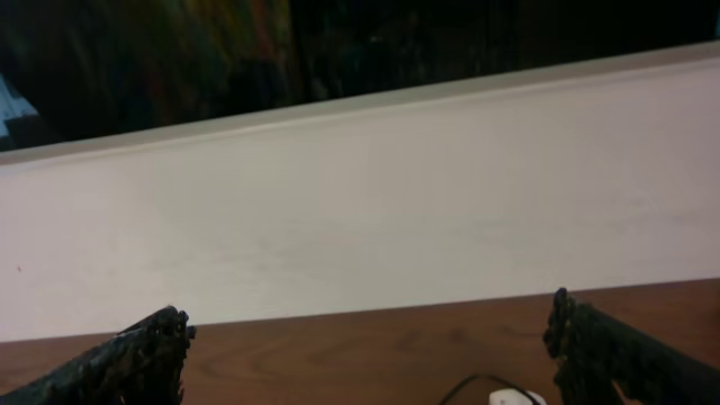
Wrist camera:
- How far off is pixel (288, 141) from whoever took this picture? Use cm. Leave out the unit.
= 56.4
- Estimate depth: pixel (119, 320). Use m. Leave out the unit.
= 0.720
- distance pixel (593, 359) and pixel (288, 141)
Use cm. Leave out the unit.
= 52.9
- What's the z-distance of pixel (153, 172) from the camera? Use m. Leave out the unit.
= 0.596
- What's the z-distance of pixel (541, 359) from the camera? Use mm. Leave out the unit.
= 518
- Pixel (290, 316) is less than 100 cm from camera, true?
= Yes.
